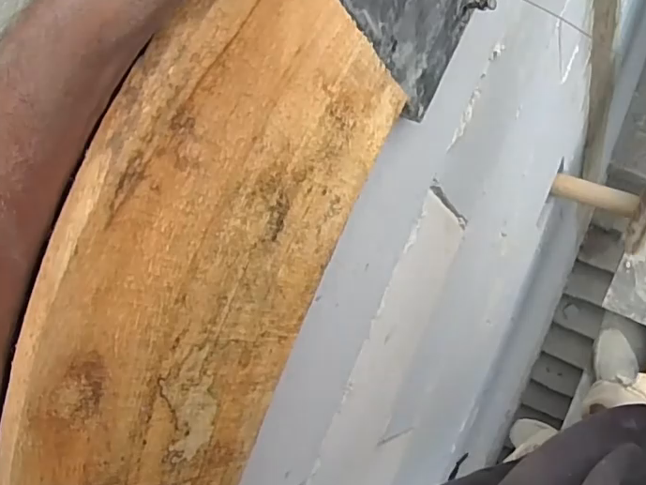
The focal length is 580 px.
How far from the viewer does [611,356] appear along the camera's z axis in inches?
45.30

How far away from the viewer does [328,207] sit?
0.304 metres

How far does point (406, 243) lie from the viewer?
1.666ft

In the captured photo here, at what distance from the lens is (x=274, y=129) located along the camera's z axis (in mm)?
241

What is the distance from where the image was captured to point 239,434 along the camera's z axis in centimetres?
30.9
